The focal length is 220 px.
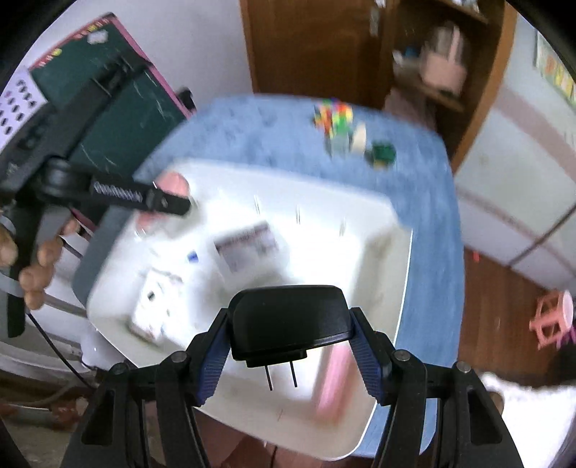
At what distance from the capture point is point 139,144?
488mm

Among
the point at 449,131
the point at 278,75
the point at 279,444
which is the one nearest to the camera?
the point at 279,444

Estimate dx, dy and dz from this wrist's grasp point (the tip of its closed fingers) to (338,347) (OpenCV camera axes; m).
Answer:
(0.050, 0.066, 0.097)

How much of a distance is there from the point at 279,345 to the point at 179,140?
1.728 feet

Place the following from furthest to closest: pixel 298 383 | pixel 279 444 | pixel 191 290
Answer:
pixel 191 290 → pixel 298 383 → pixel 279 444

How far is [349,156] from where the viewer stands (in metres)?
0.36

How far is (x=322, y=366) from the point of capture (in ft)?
0.72

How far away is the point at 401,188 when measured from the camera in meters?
0.33

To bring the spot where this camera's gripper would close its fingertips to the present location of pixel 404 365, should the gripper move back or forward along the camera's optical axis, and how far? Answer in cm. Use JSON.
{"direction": "back", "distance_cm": 6.2}

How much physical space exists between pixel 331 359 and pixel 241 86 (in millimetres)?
1562

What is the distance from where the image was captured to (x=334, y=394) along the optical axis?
0.668 feet

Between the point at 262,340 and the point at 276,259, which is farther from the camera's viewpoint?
the point at 276,259

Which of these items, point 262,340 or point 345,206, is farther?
point 345,206

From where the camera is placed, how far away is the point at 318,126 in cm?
40.2

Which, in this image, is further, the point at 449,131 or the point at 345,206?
the point at 449,131

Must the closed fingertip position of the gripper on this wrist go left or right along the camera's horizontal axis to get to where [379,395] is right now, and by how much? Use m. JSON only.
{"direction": "right", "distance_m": 0.031}

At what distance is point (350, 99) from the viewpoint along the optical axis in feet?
3.66

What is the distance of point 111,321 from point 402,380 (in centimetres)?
30.4

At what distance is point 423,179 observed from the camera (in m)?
0.34

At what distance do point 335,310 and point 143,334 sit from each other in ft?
0.82

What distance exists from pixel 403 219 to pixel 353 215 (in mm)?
113

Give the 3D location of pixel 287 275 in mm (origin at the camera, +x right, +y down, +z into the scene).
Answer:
(-5, 26, 270)

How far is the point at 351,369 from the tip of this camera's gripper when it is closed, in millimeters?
133

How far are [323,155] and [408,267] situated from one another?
274mm

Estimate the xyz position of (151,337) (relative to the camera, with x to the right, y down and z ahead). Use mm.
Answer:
(-172, 101, 220)

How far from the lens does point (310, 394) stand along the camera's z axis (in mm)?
207

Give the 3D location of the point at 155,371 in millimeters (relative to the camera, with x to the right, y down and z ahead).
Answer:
(-54, 46, 67)
